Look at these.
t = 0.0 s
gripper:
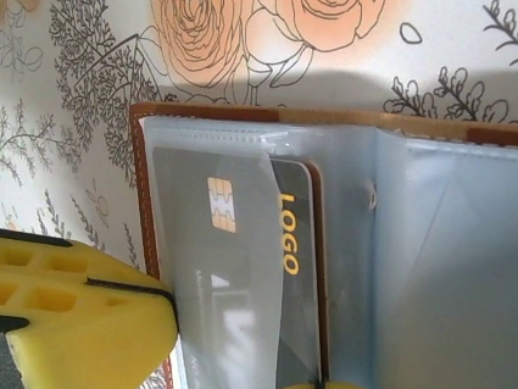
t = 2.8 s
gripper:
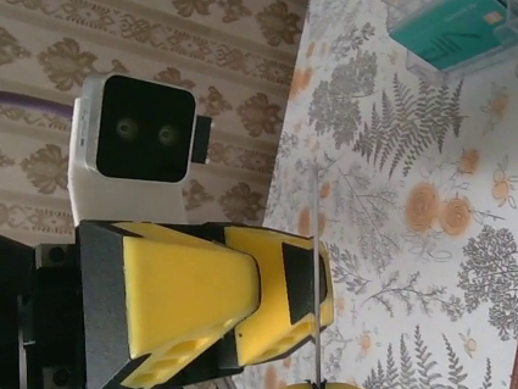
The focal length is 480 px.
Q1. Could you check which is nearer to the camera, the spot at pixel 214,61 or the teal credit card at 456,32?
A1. the teal credit card at 456,32

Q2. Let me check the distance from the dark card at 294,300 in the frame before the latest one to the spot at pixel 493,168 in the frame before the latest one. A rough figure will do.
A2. 5 cm

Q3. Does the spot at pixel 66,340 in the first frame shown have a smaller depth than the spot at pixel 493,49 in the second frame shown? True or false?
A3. true

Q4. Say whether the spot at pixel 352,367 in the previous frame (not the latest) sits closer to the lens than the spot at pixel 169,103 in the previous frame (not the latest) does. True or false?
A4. true

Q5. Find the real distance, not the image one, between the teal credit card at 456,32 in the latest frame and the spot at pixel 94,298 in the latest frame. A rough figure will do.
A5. 28 cm

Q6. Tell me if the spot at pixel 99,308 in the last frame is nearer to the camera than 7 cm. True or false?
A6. false

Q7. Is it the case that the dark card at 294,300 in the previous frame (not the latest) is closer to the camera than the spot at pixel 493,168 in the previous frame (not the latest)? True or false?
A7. false

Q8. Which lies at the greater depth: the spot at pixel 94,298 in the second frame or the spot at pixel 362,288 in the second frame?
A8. the spot at pixel 362,288 in the second frame

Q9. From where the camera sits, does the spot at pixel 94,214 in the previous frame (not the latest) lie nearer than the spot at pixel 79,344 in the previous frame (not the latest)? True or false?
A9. false

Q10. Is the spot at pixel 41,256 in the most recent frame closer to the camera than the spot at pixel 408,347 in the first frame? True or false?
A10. false

